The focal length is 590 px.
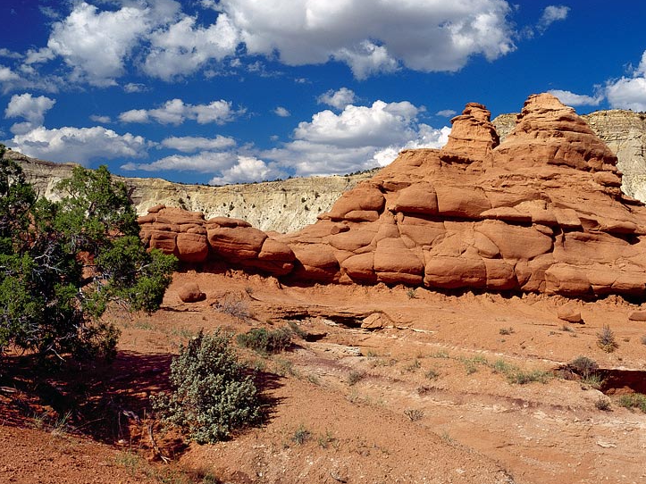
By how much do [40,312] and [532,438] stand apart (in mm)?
8710

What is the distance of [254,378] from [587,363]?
8230 mm

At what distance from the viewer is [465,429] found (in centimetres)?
1132

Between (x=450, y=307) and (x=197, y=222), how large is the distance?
11217 mm

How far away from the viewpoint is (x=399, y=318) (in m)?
21.0

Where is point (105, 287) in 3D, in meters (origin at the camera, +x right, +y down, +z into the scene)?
(-3.42, 0.74, 10.59)

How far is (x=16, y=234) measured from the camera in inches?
438

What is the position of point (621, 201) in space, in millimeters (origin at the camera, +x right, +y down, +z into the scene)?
(15868, -2168, 28619)

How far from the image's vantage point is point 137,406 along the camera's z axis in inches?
422

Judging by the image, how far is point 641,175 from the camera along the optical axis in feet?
200

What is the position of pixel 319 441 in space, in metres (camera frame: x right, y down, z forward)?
(0.02, 3.14, 9.42)

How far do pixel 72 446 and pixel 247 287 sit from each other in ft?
50.9

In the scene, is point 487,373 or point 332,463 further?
point 487,373

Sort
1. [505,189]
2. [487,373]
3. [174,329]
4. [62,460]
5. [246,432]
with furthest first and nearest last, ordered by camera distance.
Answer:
1. [505,189]
2. [174,329]
3. [487,373]
4. [246,432]
5. [62,460]

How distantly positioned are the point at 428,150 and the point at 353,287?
8370mm

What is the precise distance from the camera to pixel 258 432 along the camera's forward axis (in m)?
9.69

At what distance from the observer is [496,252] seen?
24832 mm

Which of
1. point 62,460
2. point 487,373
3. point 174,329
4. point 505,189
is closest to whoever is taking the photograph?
point 62,460

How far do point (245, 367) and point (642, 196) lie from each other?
2386 inches

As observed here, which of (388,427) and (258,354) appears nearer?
(388,427)

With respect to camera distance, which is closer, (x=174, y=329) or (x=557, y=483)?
(x=557, y=483)

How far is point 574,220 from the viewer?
25742mm

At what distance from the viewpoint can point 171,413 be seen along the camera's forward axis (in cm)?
1029
